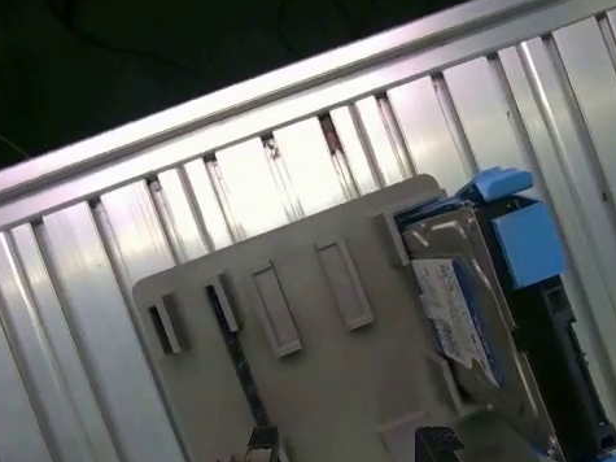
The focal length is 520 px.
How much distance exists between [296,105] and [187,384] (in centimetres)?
19.3

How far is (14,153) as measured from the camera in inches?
46.13

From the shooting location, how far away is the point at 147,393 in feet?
1.084

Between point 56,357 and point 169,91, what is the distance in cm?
94.2

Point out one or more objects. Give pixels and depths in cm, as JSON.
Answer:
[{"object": "disk", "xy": [476, 309], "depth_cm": 21.2}]

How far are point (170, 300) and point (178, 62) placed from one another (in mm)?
978

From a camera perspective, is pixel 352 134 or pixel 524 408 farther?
pixel 352 134

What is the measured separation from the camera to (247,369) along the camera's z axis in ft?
1.038

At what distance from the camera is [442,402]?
32.3 cm

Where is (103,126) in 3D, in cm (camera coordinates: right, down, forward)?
(-46.2, -23.5, 117.3)

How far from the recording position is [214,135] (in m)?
0.338

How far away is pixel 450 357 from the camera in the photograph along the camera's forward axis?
0.287m

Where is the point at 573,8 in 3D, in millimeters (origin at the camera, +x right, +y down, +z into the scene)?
(177, -148, 343)

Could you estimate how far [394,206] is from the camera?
0.328 m

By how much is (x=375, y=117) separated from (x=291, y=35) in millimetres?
917

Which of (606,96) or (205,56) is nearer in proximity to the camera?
(606,96)

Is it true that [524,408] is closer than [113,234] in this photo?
Yes

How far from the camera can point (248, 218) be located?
336mm
